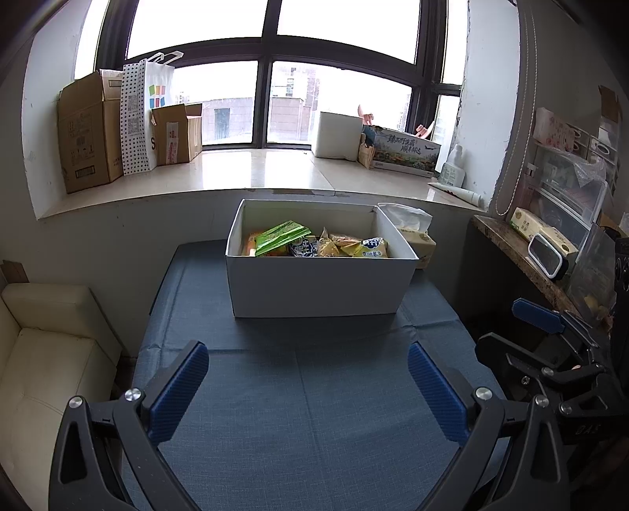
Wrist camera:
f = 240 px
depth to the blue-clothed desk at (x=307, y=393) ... 29.0 cm
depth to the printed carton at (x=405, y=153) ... 78.5 cm
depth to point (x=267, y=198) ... 51.3 cm
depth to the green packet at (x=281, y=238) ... 32.9 cm
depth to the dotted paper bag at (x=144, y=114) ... 49.2 cm
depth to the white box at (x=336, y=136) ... 77.8 cm
